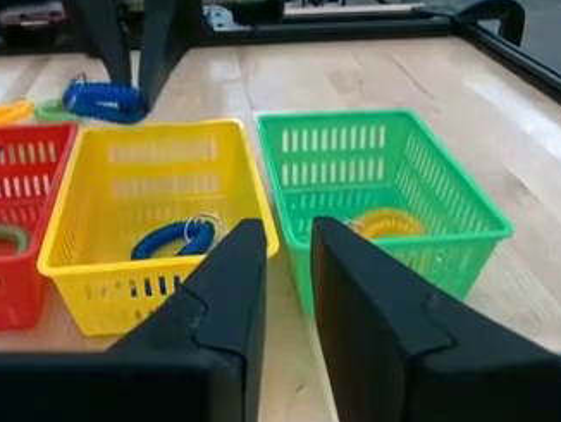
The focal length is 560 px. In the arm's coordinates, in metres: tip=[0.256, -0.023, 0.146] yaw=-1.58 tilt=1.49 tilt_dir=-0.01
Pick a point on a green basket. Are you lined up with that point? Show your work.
Green basket: at (355, 161)
Where the gripper would land if it went straight down: below the picture
Offset right in the picture: about 0.075 m
Offset up in the picture: about 0.264 m
Picture right, in the arm's axes = (cos(yaw), sin(yaw)) = (cos(-1.58), sin(-1.58)) = (-0.009, -1.000)
Picture up, in the arm's axes = (-sin(yaw), cos(yaw)) = (1.000, -0.009)
Move = offset right * picture right + offset up * picture up = 0.075 * (-0.009, -1.000) + 0.264 * (1.000, -0.009) = (0.263, -0.077) m
Target = tip + move = (0.256, -0.023) + (0.263, -0.077) = (0.519, -0.100) m
Distance to move = sqrt(0.263^2 + (-0.077)^2) = 0.274 m
Lined up (within 0.02 m)? 0.274 >= 0.02, so no
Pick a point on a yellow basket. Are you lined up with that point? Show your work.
Yellow basket: at (155, 174)
Where the gripper would land if it went straight down: below the picture
Offset right in the picture: about -0.066 m
Offset up in the picture: about 0.250 m
Picture right, in the arm's axes = (cos(yaw), sin(yaw)) = (cos(-1.58), sin(-1.58)) = (-0.009, -1.000)
Picture up, in the arm's axes = (-sin(yaw), cos(yaw)) = (1.000, -0.009)
Move = offset right * picture right + offset up * picture up = -0.066 * (-0.009, -1.000) + 0.250 * (1.000, -0.009) = (0.251, 0.064) m
Target = tip + move = (0.256, -0.023) + (0.251, 0.064) = (0.507, 0.041) m
Distance to move = sqrt(0.251^2 + 0.064^2) = 0.259 m
Lined up (within 0.02 m)? 0.259 >= 0.02, so no
